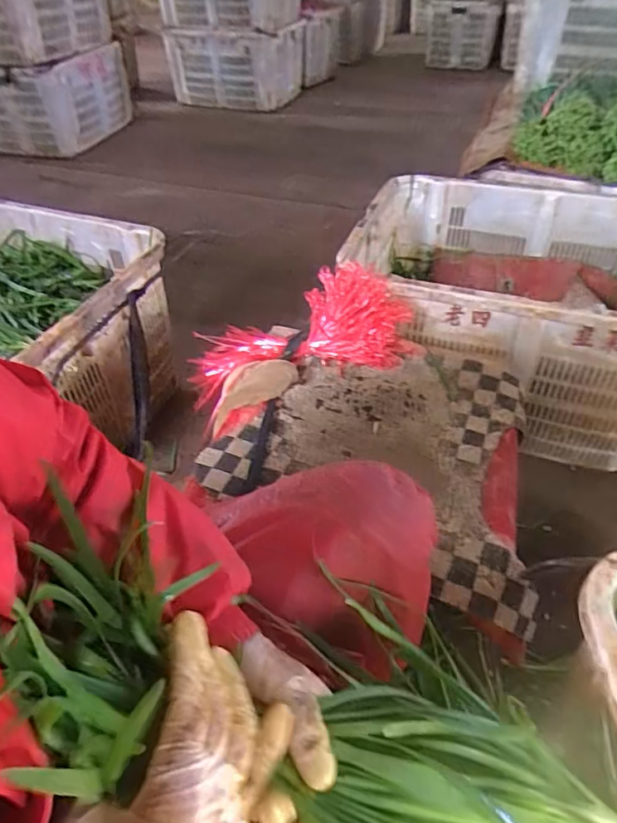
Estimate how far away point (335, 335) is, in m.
0.791
